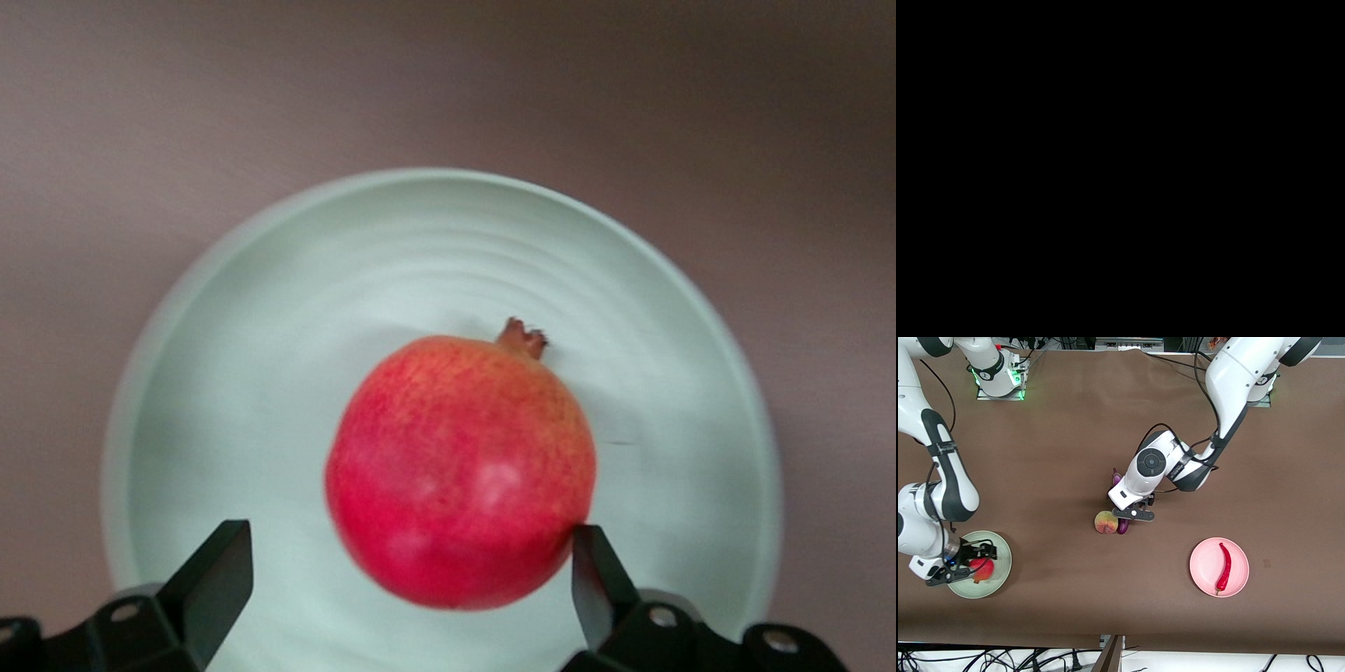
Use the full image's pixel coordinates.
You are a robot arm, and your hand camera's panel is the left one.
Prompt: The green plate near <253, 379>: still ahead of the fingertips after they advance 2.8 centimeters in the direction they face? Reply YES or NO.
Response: YES.

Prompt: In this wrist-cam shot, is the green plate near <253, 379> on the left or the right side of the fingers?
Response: Left.

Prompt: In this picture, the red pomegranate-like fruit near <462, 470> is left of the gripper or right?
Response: Right.

